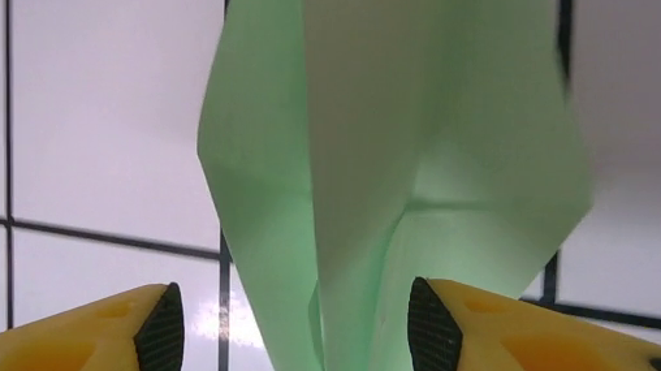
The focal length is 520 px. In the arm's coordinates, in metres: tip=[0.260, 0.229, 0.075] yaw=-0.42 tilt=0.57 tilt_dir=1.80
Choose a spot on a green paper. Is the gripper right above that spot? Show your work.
Green paper: pixel (391, 138)
Going straight down, the gripper lands at: (379, 221)
Offset right in the image: about 0.004 m
Offset up in the image: about 0.026 m
Image right, in the arm's axes = (cos(yaw), sin(yaw)) = (cos(-0.42), sin(-0.42)) = (0.913, -0.408)
Image up, in the arm's axes = (-sin(yaw), cos(yaw)) = (0.408, 0.913)
Move = offset right * image right + offset up * image up = 0.004 * (0.913, -0.408) + 0.026 * (0.408, 0.913) = (0.014, 0.022) m
Goal = tip + move = (0.260, 0.229) + (0.014, 0.022) = (0.274, 0.251) m
Length of the move = sqrt(0.014^2 + 0.022^2) = 0.026 m
Lined up (within 0.02 m)? 0.026 >= 0.02, so no
